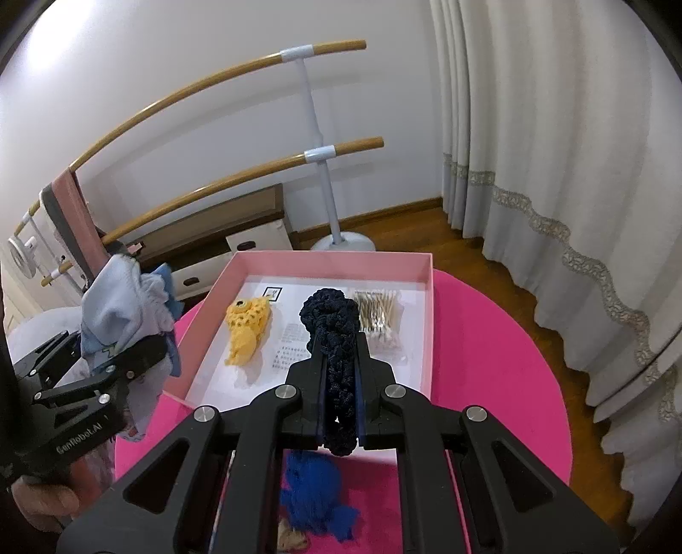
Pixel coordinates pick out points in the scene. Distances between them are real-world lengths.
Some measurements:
<question>Can you measure point [267, 415] to point [478, 150]?</question>
<answer>53.3 in</answer>
<question>What distance is point [481, 310] from the camera at?</question>
<answer>11.5 in</answer>
<question>please estimate depth for point [362, 256]</question>
<answer>13.4 in</answer>
<question>distance camera point [327, 74]</question>
<answer>42.5 in</answer>
<question>Which is further off, point [313, 115] or point [249, 194]?</question>
<answer>point [249, 194]</answer>
<question>Point [478, 150] — depth?</question>
<answer>40.3 in</answer>
